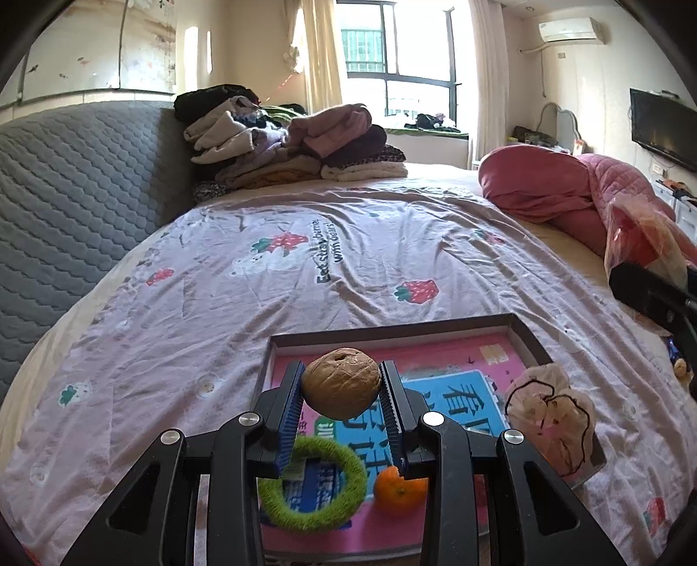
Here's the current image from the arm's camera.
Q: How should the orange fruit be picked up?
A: Grip it gently around its sides so the peel isn't crushed.
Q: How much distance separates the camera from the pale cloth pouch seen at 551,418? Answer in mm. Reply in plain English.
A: The camera depth at the pale cloth pouch seen at 551,418 is 164mm.
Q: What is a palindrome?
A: A palindrome is a word or phrase that reads the same forwards and backwards.
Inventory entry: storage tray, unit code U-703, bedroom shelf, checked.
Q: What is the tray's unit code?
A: U-703
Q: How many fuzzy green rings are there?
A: There is one fuzzy green ring.
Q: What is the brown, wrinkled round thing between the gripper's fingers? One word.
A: Walnut
